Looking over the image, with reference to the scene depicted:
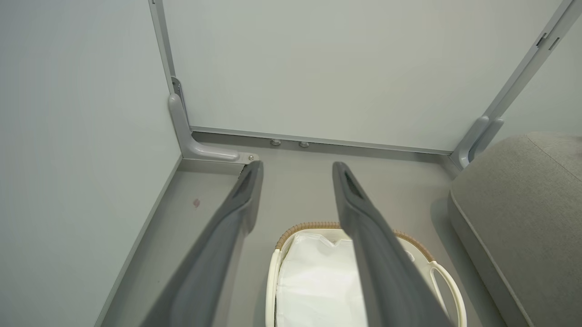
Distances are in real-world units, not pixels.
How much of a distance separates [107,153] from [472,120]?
0.965 m

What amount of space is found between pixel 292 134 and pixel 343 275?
43.8cm

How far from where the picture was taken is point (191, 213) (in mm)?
568

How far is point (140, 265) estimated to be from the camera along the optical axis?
46.1 centimetres

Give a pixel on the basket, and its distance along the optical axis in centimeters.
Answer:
(284, 239), 38.7 centimeters

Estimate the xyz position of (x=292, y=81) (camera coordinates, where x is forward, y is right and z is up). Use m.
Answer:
(0.613, 0.003, 0.206)

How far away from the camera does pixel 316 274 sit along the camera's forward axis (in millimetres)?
436

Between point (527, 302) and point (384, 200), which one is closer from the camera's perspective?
point (527, 302)

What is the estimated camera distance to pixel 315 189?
682 mm

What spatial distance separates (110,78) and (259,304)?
1.561 ft

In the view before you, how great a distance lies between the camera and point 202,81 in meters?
0.604

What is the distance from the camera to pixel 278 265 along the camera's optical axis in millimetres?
371

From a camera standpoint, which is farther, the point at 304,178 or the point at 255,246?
the point at 304,178

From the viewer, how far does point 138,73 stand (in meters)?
0.377

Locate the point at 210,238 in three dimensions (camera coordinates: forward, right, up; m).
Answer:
(0.068, -0.025, -0.026)

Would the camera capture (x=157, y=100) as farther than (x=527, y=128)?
No

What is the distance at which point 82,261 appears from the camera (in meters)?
0.285

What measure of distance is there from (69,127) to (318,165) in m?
0.626
